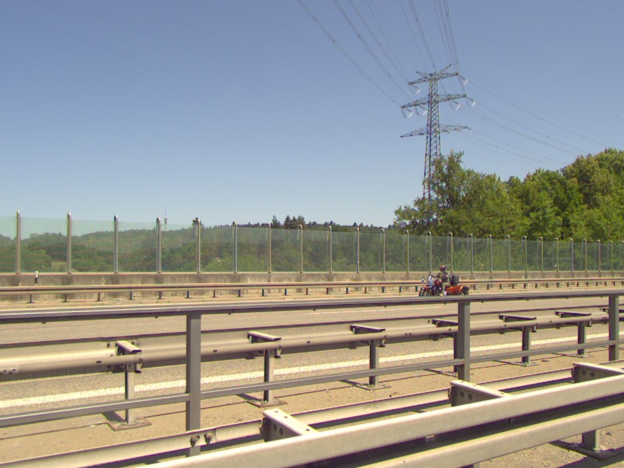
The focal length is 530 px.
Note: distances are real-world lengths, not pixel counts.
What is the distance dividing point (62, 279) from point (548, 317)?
767 inches

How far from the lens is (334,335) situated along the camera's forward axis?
532 centimetres

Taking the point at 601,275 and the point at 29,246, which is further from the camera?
the point at 601,275

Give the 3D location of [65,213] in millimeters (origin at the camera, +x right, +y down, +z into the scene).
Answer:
(-10509, -842, 21572)

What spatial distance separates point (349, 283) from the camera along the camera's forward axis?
100ft

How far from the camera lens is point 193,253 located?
83.5ft

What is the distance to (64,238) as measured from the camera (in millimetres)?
21543

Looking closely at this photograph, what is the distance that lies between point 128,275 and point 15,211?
17.4ft

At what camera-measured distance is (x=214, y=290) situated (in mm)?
25453

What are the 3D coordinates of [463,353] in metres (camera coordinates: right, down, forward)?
(2.17, 1.66, 7.83)

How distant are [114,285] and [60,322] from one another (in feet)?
30.4

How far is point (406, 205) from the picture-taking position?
70.3 meters

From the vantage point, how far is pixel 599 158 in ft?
242

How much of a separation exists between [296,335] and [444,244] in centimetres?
3128

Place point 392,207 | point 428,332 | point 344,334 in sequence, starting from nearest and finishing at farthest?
point 344,334
point 428,332
point 392,207

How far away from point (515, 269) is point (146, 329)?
1329 inches

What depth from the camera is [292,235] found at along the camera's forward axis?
28.8 metres

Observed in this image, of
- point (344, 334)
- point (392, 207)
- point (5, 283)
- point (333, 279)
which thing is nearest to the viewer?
point (344, 334)

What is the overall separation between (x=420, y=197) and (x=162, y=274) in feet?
163

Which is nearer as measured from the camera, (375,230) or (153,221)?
(153,221)

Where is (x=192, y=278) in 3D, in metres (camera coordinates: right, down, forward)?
(-5.76, 2.08, 24.78)

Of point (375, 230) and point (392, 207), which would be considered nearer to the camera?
point (375, 230)

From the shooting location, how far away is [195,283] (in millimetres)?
23634
